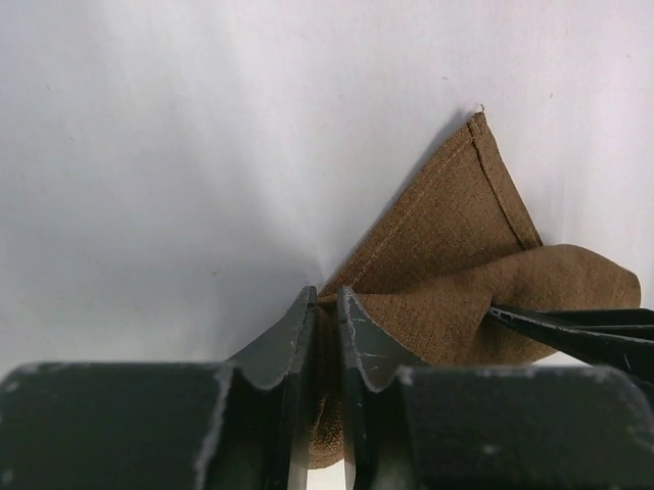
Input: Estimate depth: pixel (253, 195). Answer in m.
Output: Around 0.136m.
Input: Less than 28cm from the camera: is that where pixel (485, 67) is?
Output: Yes
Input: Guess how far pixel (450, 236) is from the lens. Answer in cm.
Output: Around 18.6cm.
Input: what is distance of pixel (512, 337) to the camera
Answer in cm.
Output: The depth is 19.1cm.
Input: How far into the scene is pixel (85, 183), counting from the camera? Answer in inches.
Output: I'd say 4.3in.
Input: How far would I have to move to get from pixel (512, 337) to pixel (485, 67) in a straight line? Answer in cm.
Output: 12.9cm or so.
